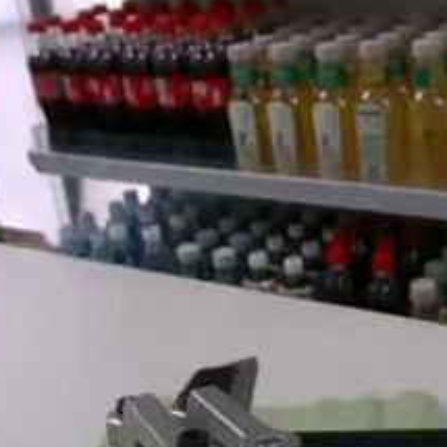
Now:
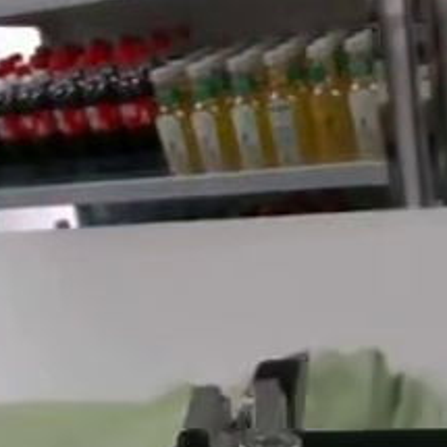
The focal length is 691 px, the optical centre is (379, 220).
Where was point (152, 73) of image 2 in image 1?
[230, 49]
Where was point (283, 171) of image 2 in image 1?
[365, 188]
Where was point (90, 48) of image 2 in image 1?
[177, 8]
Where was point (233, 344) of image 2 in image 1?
out of view
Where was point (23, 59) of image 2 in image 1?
[105, 12]
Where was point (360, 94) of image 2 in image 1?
out of view
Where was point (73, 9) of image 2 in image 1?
out of view
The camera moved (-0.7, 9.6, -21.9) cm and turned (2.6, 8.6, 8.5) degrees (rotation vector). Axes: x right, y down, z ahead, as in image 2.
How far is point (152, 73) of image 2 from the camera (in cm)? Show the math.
Match in image 1: (230, 49)
Lens distortion: small
Corrected for the turn = (230, 49) rotated by (-2.6, -8.6, -8.5) degrees = (97, 107)
Parallax in x = 97 - 152 = -55 px
Pixels from centre = 97 - 379 = -282 px
Depth = (focal length · move right - pixels from centre · move ahead) / parallax = (691 · (-0.7) - (-282) · (-21.9)) / (-55) = (-483.7 - 6175.8) / (-55) = -6659.5 / (-55) = 121.1 cm
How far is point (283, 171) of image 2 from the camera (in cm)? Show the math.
Match in image 1: (365, 188)
Lens distortion: small
Corrected for the turn = (365, 188) rotated by (-2.6, -8.6, -8.5) degrees = (258, 229)
Parallax in y = 229 - 171 = 58 px
Pixels from centre = 229 - 220 = 9 px
Depth = (focal length · move down - pixels from centre · move ahead) / parallax = (691 · 9.6 - 9 · (-21.9)) / 58 = (6633.6 - (-197.1)) / 58 = 6830.7 / 58 = 117.8 cm
